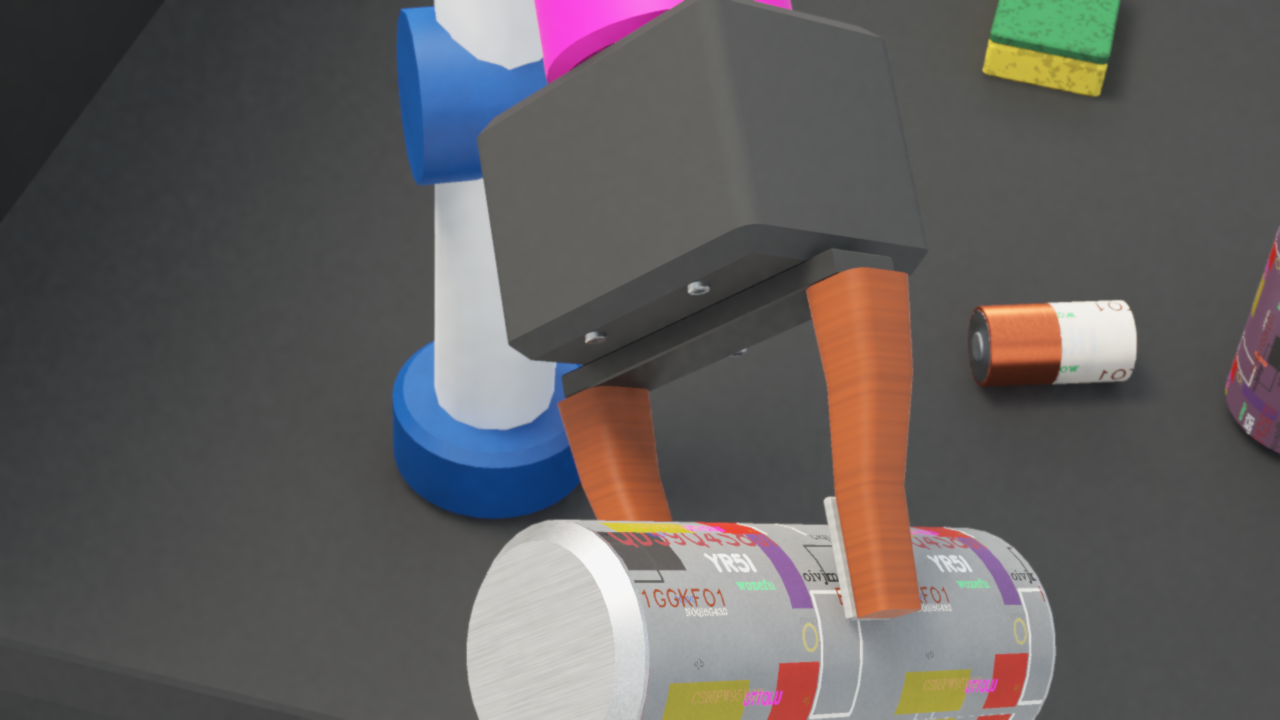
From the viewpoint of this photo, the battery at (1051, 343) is 35 inches away.
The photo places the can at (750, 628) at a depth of 17 inches.
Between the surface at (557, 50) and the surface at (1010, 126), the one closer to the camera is the surface at (557, 50).
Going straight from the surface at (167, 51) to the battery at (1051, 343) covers 17 inches.
